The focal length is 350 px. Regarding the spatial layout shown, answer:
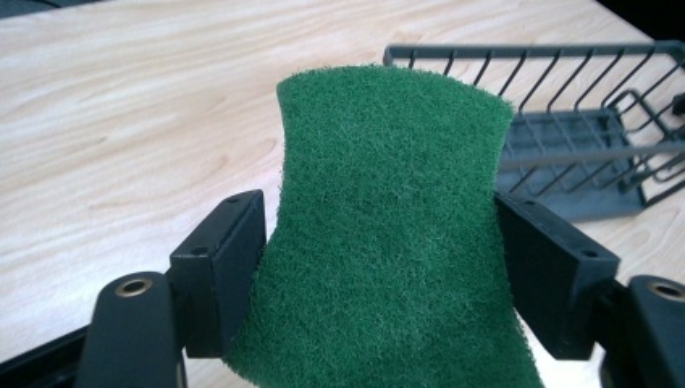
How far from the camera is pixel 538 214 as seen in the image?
83 millimetres

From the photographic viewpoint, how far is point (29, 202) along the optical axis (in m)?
0.239

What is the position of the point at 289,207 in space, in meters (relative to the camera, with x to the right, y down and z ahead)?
(-0.013, 0.003, 0.087)

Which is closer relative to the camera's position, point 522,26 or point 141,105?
point 141,105

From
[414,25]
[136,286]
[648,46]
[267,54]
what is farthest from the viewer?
[414,25]

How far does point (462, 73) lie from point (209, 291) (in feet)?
1.219

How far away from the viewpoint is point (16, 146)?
0.261 meters

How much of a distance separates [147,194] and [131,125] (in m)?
0.071

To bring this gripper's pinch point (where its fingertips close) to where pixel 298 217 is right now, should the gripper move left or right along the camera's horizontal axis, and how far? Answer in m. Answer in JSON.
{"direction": "left", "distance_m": 0.020}

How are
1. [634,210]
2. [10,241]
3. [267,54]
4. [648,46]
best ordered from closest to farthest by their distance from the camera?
[10,241] < [648,46] < [634,210] < [267,54]

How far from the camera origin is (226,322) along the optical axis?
73 millimetres

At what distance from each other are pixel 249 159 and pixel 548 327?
24.6 cm

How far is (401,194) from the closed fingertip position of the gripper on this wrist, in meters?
0.031

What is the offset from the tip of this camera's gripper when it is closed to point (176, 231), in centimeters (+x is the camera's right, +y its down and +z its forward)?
(-12.5, 1.9, 12.9)

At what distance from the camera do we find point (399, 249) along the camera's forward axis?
0.082 m

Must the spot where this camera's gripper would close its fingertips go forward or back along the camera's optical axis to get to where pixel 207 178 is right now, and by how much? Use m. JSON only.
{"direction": "forward", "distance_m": 0.153}

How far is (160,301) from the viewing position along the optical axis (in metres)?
0.060

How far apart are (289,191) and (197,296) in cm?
3.2

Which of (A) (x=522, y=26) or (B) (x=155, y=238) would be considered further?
(A) (x=522, y=26)

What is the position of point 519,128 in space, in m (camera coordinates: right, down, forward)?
(0.144, -0.054, 0.285)

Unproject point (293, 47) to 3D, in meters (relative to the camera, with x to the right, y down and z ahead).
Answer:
(-0.051, -0.150, 0.358)

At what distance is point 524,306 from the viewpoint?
81 millimetres

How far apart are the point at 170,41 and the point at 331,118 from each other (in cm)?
32.8

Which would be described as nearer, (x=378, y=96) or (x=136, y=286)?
(x=136, y=286)

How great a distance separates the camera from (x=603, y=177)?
0.288m

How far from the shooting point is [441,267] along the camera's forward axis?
81mm

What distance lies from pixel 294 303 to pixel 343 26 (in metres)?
0.371
